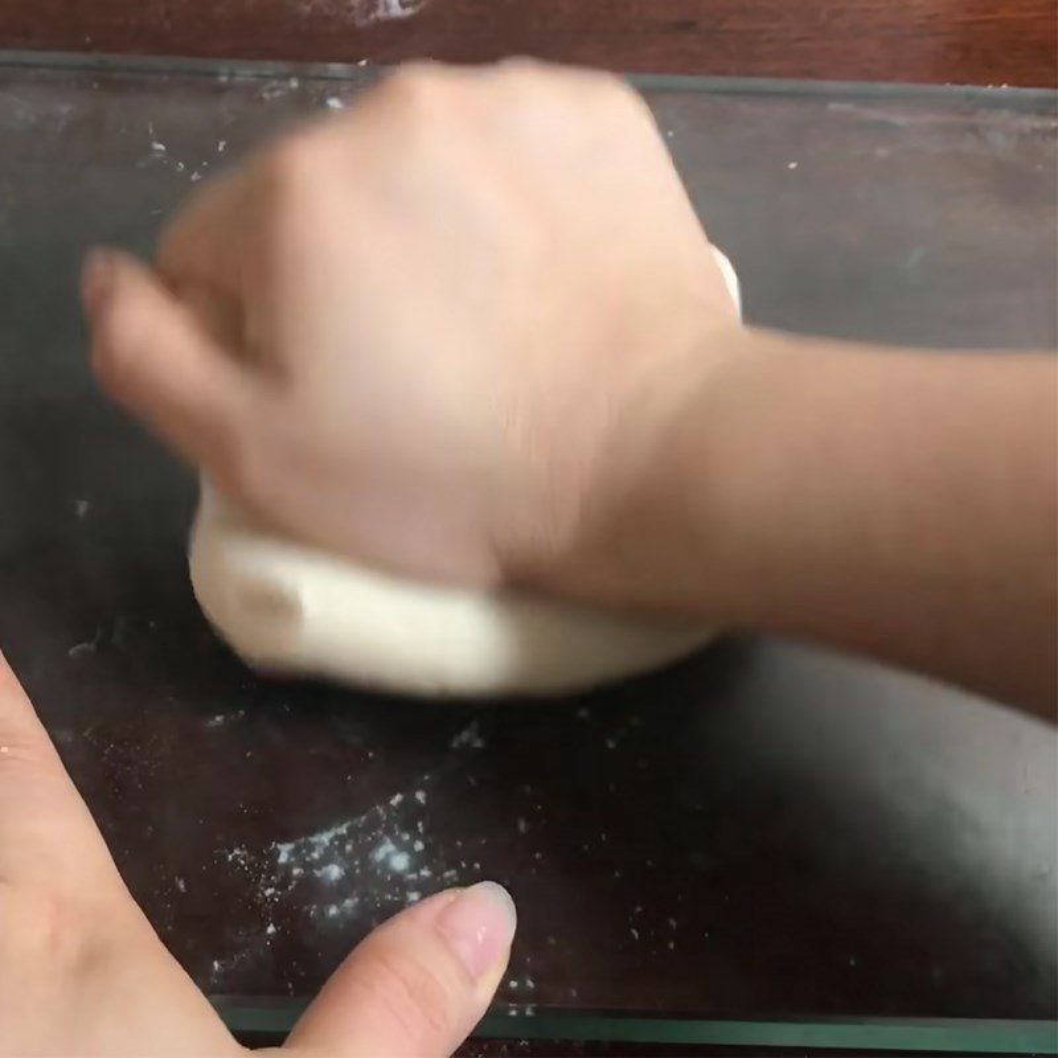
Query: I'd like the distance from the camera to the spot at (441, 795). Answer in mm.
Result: 423 mm
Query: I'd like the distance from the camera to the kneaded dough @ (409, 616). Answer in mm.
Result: 416 mm
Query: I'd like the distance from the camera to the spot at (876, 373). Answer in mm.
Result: 386 mm
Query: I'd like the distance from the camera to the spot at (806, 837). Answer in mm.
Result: 421 mm
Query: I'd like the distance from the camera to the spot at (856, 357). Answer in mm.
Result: 392 mm
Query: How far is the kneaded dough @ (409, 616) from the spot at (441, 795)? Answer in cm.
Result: 3.8 cm
